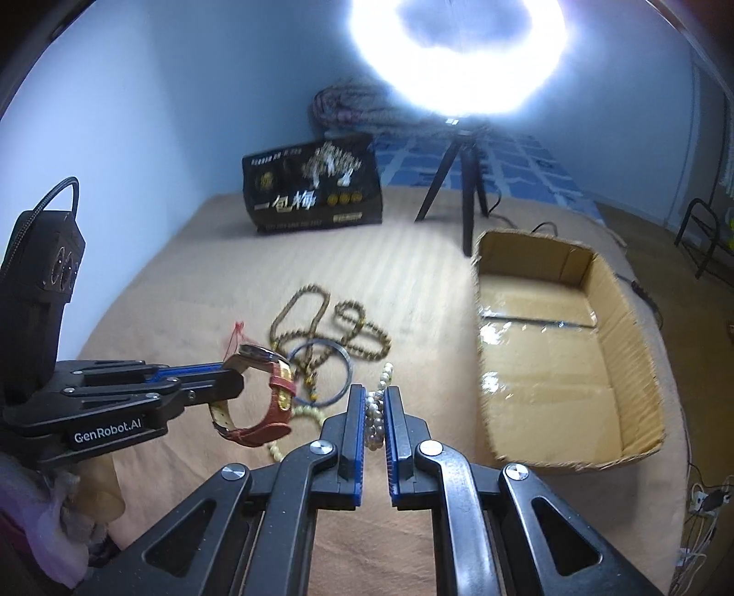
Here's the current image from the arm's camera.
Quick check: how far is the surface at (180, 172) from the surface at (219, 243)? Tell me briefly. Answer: They're about 0.290 m apart.
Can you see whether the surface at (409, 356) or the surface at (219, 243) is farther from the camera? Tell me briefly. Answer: I think the surface at (219, 243).
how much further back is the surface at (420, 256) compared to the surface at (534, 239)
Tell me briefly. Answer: 0.093 m farther.
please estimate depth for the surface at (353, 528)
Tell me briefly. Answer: 0.174 m, roughly.
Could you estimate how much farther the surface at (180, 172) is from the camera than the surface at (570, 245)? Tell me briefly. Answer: It's 0.247 m farther away.
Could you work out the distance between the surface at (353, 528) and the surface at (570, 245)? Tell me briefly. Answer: Approximately 0.380 m.
